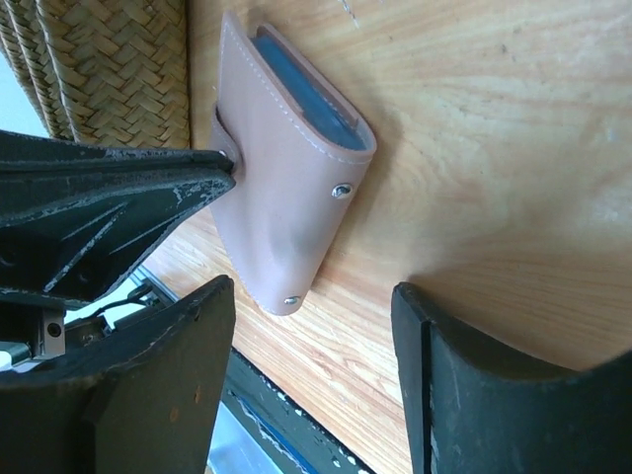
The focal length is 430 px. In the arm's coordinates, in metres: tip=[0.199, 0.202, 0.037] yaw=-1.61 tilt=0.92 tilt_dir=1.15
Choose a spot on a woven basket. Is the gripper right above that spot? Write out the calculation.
Woven basket: pixel (94, 53)
Where the gripper would land: (364, 259)
Gap right in the image ≈ -0.121 m
Gap up in the image ≈ 0.064 m
Image right, in the arm's axes = (cos(yaw), sin(yaw)) = (cos(-1.61), sin(-1.61)) = (-0.039, -0.999)
Image up, in the arm's axes = (-sin(yaw), cos(yaw)) = (0.999, -0.039)
Move = gap right × image right + gap up × image up = -0.121 × (-0.039, -0.999) + 0.064 × (0.999, -0.039) = (0.069, 0.118) m
Target = tip + move = (0.199, 0.202) + (0.069, 0.118) = (0.268, 0.320) m
Length of the move = √(0.069² + 0.118²) = 0.137 m
Lined up (within 0.02 m)? 0.137 ≥ 0.02, so no
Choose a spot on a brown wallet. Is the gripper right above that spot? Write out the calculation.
Brown wallet: pixel (294, 135)
Where the gripper would land: (364, 259)
Gap right in the image ≈ -0.009 m
Gap up in the image ≈ 0.051 m
Image right, in the arm's axes = (cos(yaw), sin(yaw)) = (cos(-1.61), sin(-1.61)) = (-0.039, -0.999)
Image up, in the arm's axes = (-sin(yaw), cos(yaw)) = (0.999, -0.039)
Move = gap right × image right + gap up × image up = -0.009 × (-0.039, -0.999) + 0.051 × (0.999, -0.039) = (0.051, 0.007) m
Target = tip + move = (0.199, 0.202) + (0.051, 0.007) = (0.250, 0.209) m
Length of the move = √(0.051² + 0.007²) = 0.051 m
Lined up (within 0.02 m)? 0.051 ≥ 0.02, so no
